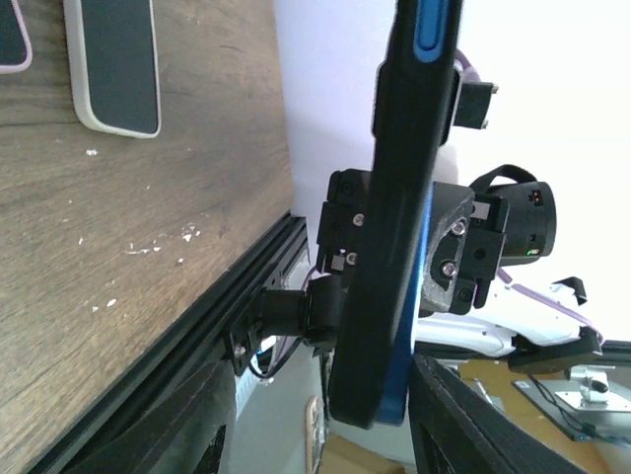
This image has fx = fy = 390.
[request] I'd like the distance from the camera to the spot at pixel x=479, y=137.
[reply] 684 mm.
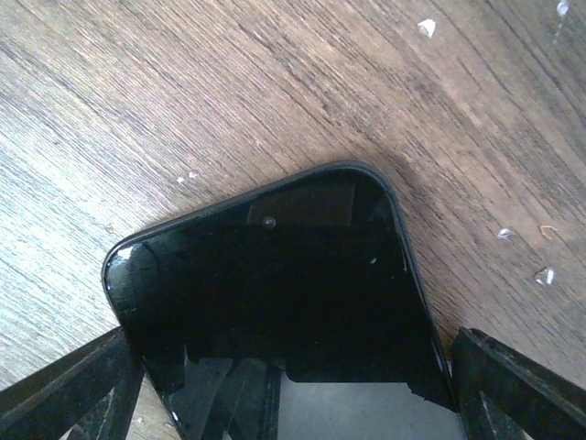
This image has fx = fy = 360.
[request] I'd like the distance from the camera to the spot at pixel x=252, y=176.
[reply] 87 mm.
